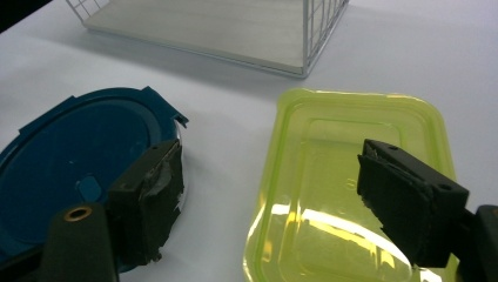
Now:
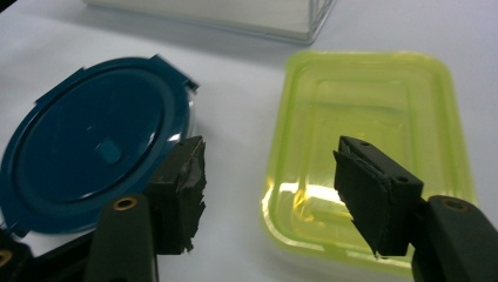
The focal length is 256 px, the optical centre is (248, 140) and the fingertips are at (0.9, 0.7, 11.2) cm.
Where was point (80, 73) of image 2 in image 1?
[70, 101]
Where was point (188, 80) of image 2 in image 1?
[177, 114]
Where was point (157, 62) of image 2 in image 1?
[148, 94]
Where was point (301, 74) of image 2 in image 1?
[293, 111]
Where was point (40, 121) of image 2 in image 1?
[21, 152]
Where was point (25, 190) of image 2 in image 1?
out of view
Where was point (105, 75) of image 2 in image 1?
[94, 105]
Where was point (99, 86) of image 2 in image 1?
[86, 117]
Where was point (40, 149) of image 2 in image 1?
[14, 185]
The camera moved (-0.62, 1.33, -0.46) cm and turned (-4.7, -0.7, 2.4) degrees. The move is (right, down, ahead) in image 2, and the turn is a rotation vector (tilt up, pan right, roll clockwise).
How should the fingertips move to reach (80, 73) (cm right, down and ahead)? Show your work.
Same point in image 1: (70, 101)
Lens distortion: small
Without the rotation = (70, 101) rotated by (4.7, 0.7, -2.4) degrees = (70, 87)
Parallax in y = 87 - 73 = 14 px
Pixels from centre = 87 - 140 = -53 px
Depth = (focal length * move down - pixels from centre * move ahead) / parallax = (256 * 1.33 - (-53) * (-0.46)) / 14 = (340.48 - 24.38) / 14 = 316.1 / 14 = 22.6 cm
Right of the camera: about -15.0 cm
Down from the camera: about -6.0 cm
From the fingertips = (right, down, depth) - fingertips = (-15.0, -6.0, 22.6) - (0.9, 0.7, 11.2) = (-15.9, -6.7, 11.4) cm
Between the fingers? no
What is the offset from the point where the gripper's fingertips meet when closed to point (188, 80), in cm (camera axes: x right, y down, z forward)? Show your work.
Same point in image 1: (177, 114)
Lens distortion: small
Without the rotation = (177, 114) rotated by (4.7, 0.7, -2.4) degrees = (178, 96)
Parallax in y = 96 - 80 = 16 px
Pixels from centre = 96 - 140 = -44 px
Depth = (focal length * move down - pixels from centre * move ahead) / parallax = (256 * 1.33 - (-44) * (-0.46)) / 16 = (340.48 - 20.24) / 16 = 320.24 / 16 = 20.0 cm
Right of the camera = (x - centre x) * depth / focal length = (188 - 248) * 20.0 / 256 = -4.7 cm
Down from the camera = (y - centre y) * depth / focal length = (80 - 140) * 20.0 / 256 = -4.7 cm
From the fingertips = (right, down, depth) - fingertips = (-4.7, -4.7, 20.0) - (0.9, 0.7, 11.2) = (-5.6, -5.4, 8.8) cm
Between the fingers? no
